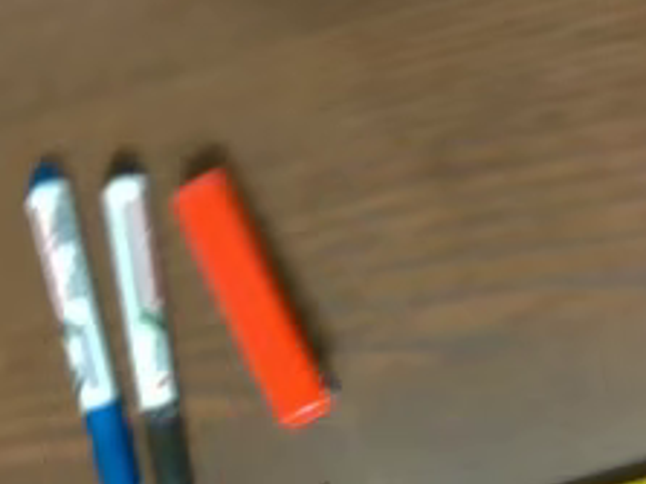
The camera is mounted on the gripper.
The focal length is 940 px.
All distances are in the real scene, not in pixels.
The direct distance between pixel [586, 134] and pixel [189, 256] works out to 0.168 m.
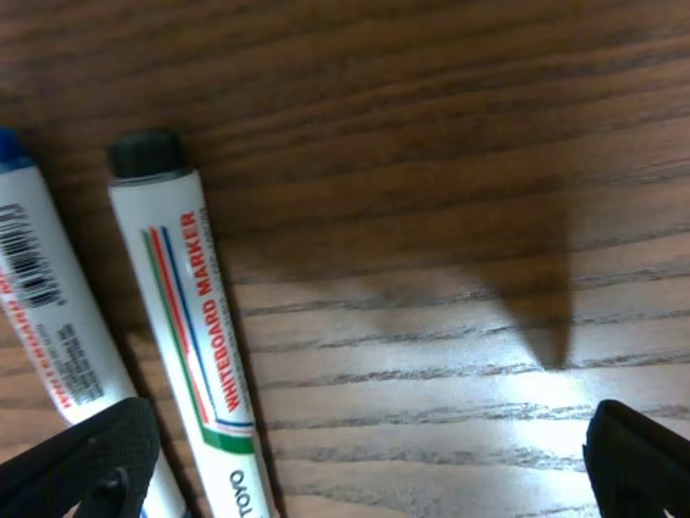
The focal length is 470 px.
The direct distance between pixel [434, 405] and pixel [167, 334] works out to 0.063 m.
